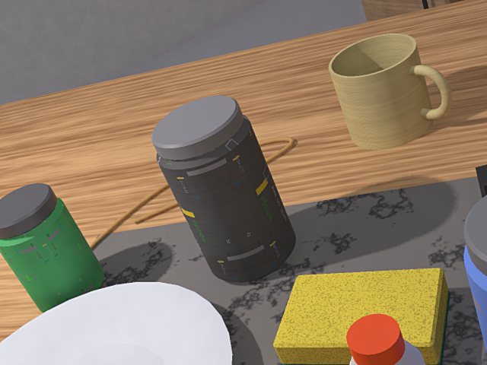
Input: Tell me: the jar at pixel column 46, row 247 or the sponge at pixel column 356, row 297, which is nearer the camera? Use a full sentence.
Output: Of the jar at pixel column 46, row 247 and the sponge at pixel column 356, row 297, nearest the camera position is the sponge.
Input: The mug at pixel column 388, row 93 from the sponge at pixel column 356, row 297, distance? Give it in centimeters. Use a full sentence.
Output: The 3D distance between the mug at pixel column 388, row 93 and the sponge at pixel column 356, row 297 comes to 24.3 centimeters.
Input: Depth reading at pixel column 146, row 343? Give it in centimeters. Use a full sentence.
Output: The range from the camera to pixel column 146, row 343 is 59.8 centimeters.
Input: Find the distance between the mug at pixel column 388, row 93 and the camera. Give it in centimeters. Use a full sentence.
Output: The depth of the mug at pixel column 388, row 93 is 68.7 centimeters.
